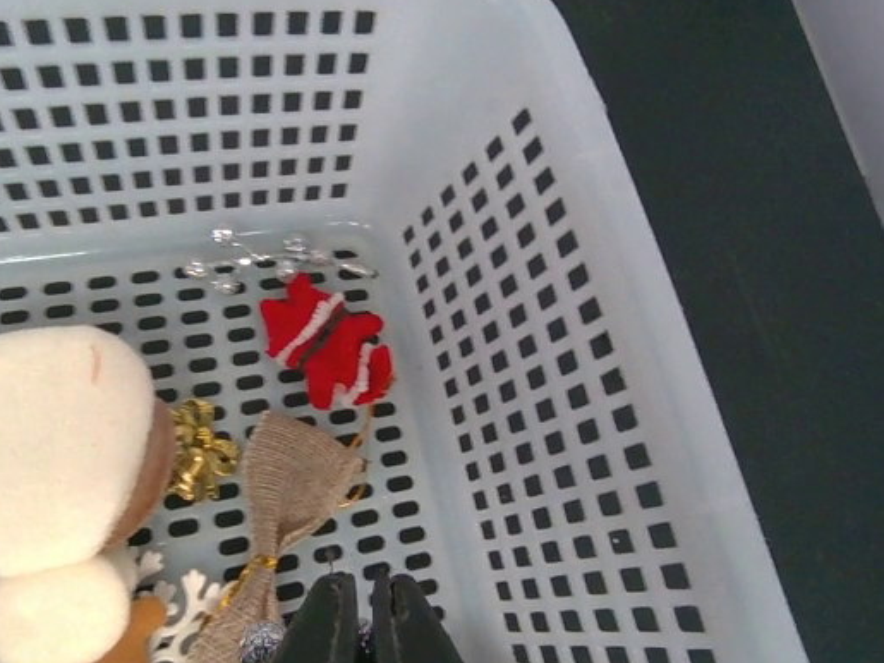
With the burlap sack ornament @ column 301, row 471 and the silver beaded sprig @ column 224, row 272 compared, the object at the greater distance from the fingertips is the silver beaded sprig.
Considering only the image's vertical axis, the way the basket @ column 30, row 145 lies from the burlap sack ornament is up.
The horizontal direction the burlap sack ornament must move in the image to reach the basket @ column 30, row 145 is left.
